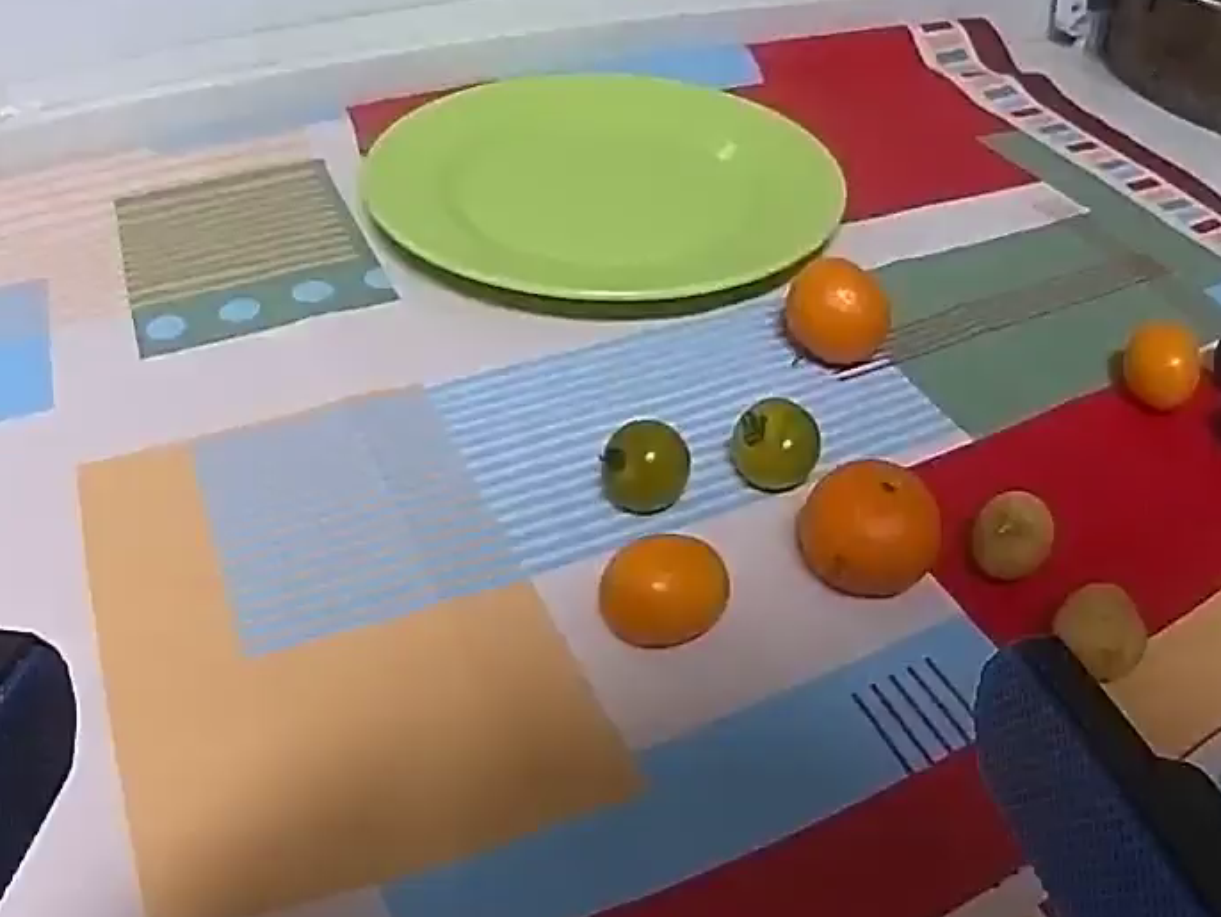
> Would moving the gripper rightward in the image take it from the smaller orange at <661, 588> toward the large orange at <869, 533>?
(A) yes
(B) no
A
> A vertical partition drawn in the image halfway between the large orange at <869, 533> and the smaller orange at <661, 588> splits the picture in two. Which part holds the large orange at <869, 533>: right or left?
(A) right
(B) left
A
